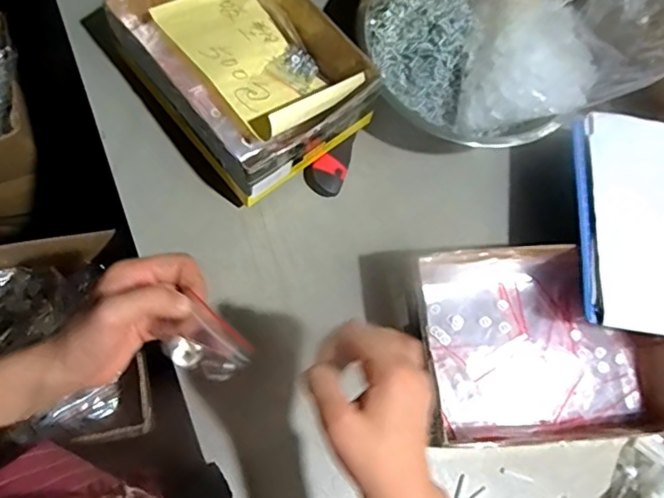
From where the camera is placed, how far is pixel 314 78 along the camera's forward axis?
2.036 ft

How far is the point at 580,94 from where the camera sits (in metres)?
0.631

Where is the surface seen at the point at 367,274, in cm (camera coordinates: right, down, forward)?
(3.5, 2.8, 60.8)

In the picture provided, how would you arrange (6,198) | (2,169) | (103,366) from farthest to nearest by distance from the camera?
(6,198) → (2,169) → (103,366)

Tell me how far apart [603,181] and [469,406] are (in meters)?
0.252

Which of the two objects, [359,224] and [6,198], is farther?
[6,198]

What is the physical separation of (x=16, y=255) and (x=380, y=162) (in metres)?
0.434

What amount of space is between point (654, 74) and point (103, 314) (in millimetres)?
537

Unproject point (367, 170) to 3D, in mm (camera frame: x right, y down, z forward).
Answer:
(35, -85, 634)

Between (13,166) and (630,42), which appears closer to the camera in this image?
(630,42)

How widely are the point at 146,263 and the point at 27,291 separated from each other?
338mm

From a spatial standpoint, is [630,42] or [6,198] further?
[6,198]

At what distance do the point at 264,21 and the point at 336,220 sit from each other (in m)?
0.238

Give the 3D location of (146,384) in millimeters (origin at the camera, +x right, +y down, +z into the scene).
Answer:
(-195, 143, 558)

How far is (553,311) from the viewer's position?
1.953 feet

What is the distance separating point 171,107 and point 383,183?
0.241m

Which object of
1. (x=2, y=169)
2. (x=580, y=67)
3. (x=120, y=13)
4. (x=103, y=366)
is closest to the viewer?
(x=103, y=366)

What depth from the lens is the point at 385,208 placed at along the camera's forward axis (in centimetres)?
63.1

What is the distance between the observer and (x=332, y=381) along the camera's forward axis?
0.364 meters

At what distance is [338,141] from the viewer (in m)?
0.610

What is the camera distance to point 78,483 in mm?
323

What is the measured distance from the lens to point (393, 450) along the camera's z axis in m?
0.362

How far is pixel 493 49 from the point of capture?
618 mm
